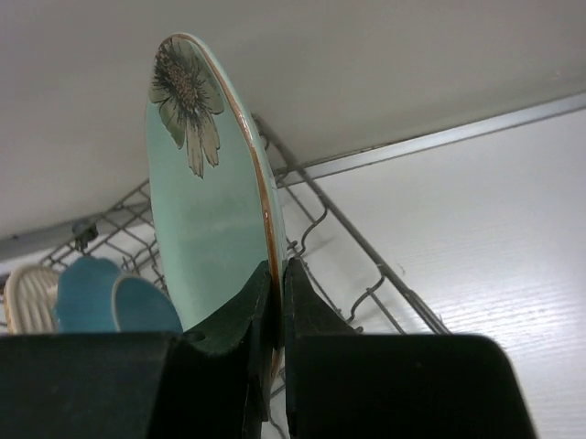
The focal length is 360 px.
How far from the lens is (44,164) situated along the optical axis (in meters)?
0.499

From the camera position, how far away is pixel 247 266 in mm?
176

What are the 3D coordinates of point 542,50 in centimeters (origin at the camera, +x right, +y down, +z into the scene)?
(27.5, -19.0, 39.6)

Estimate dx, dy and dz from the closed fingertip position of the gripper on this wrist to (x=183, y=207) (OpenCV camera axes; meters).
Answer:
(-0.063, -0.028, 0.073)

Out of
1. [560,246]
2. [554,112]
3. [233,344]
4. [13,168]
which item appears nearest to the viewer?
[233,344]

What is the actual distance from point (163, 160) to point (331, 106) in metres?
0.274

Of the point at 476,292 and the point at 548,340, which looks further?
the point at 476,292

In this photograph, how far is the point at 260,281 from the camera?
11.6 cm

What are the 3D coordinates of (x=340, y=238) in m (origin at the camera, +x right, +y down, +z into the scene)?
(0.054, 0.019, 0.434)

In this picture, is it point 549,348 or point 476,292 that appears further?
point 476,292

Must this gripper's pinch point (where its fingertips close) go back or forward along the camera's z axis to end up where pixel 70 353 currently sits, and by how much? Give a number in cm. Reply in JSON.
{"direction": "back", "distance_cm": 11.7}

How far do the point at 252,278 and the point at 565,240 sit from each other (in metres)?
0.369

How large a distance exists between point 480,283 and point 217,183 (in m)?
0.299

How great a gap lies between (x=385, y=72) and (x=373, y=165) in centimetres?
11.5

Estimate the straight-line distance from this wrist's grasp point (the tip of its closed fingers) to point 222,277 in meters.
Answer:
0.066

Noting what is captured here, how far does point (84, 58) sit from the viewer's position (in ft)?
1.229

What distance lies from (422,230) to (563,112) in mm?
232

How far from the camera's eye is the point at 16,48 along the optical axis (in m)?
0.363

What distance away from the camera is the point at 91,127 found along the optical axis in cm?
45.2

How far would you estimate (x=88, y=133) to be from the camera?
0.460m

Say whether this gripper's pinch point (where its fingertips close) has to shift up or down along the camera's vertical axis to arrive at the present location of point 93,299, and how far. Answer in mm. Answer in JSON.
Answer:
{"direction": "down", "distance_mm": 39}

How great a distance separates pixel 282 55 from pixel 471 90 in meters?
0.233

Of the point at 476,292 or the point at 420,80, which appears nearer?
the point at 476,292

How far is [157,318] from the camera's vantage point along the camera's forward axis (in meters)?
0.323

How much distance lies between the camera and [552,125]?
42.3 centimetres

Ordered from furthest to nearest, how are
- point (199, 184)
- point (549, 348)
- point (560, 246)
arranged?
point (560, 246) > point (549, 348) > point (199, 184)

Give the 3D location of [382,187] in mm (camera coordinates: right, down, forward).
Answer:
(109, -44, 452)
